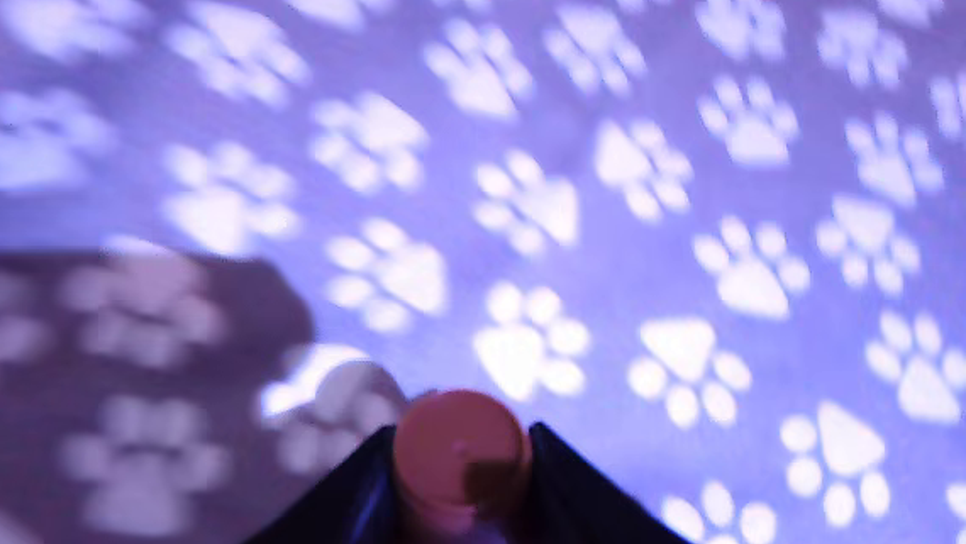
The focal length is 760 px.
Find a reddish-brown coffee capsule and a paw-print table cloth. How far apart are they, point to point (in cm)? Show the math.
Reddish-brown coffee capsule: at (463, 455), depth ~ 10.5 cm
Paw-print table cloth: at (587, 144), depth ~ 23.1 cm
Offset across the image ~ 7.8 cm
Depth offset = 23.1 - 10.5 = 12.6 cm
Straight-line distance = sqrt(offset across the image**2 + depth offset**2) = sqrt(7.8**2 + 12.6**2) = 14.8 cm
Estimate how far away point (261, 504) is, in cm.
17.4
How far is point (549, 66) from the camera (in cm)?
24.1
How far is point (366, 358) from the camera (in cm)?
19.2
